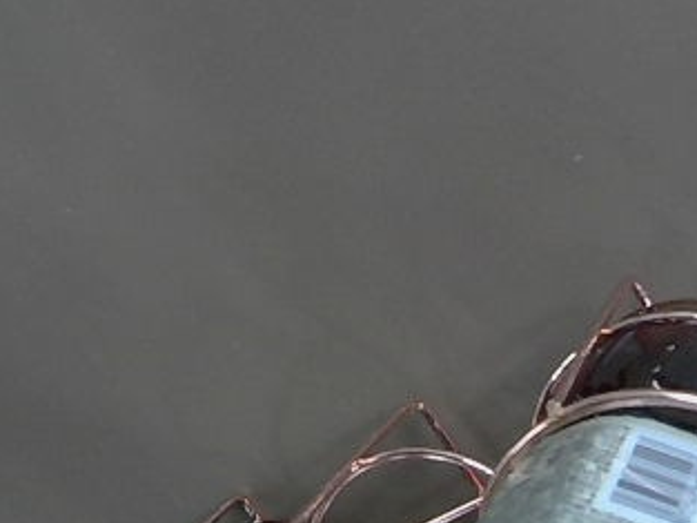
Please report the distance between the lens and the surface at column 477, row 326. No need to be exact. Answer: 36 cm
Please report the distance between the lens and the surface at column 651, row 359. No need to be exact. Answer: 25 cm
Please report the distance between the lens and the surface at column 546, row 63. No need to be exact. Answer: 33 cm
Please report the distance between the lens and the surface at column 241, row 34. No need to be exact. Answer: 35 cm
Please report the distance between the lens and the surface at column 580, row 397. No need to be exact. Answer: 24 cm
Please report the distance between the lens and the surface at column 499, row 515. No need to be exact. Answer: 20 cm
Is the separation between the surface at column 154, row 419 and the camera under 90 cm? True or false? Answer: True
